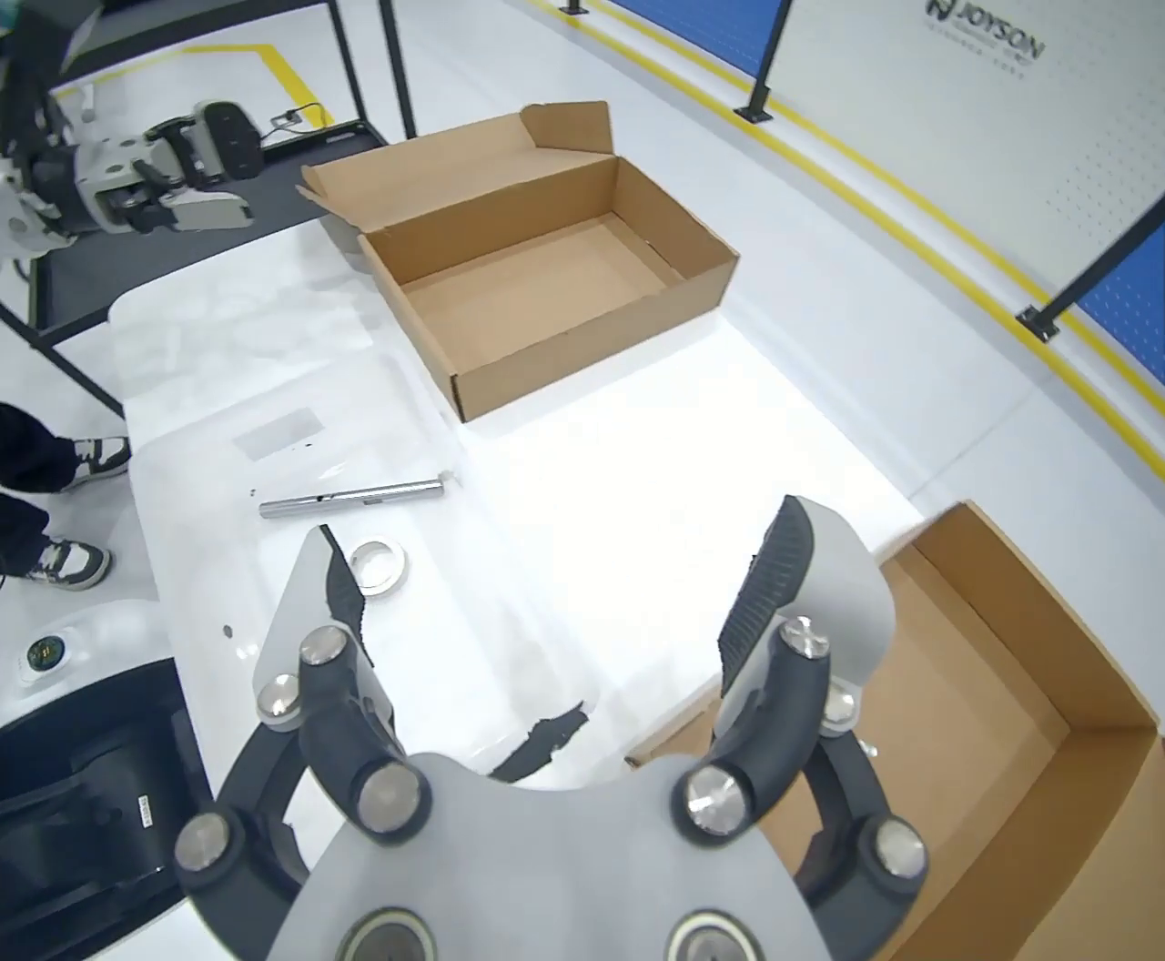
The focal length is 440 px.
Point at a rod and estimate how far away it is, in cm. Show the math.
Pixel: (351, 498)
Edges: (259, 512), (443, 485)
Size in pixels = √((443 − 259)² + (512 − 485)²) = 186 px
True size ≈ 15.1 cm
Depth = focal length × true size ÷ size in pixels = 440 × 15.1 ÷ 186 = 35.7 cm
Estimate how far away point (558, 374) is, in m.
0.43
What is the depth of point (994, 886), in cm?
24.6
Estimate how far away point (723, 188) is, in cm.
169.7
